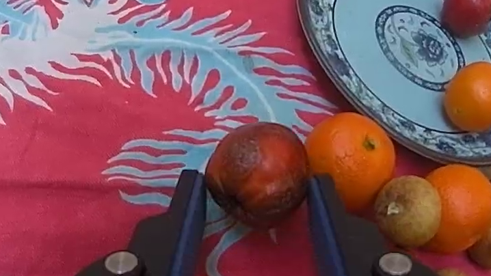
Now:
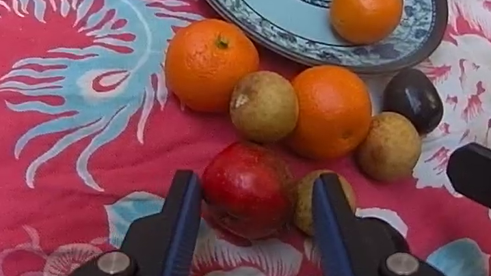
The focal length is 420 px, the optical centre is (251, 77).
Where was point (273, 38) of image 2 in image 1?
[397, 128]
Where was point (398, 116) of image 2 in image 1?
out of view
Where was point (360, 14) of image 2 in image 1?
[477, 105]
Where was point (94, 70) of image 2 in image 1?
hidden
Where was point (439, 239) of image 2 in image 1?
out of view
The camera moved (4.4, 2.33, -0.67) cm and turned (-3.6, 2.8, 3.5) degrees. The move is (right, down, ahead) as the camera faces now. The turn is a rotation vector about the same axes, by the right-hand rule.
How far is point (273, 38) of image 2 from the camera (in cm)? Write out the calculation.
Match in image 1: (397, 128)
Lens distortion: too large to triangulate
Depth by eye ≈ 17.5 cm
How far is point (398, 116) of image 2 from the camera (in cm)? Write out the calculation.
Match in image 1: out of view, so can't triangulate
Depth by eye ≈ 15.3 cm
